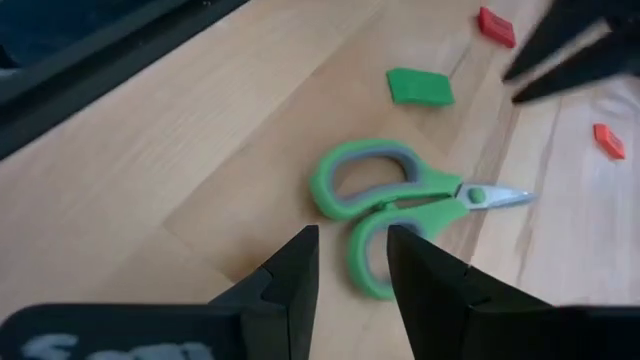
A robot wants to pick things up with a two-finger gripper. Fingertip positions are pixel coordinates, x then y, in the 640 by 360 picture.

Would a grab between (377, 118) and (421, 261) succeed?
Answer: Yes

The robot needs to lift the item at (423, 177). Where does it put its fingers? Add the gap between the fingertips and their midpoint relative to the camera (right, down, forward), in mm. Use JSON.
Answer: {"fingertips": [[373, 119], [442, 250]], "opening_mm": 81, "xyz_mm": [47, 2, 176]}

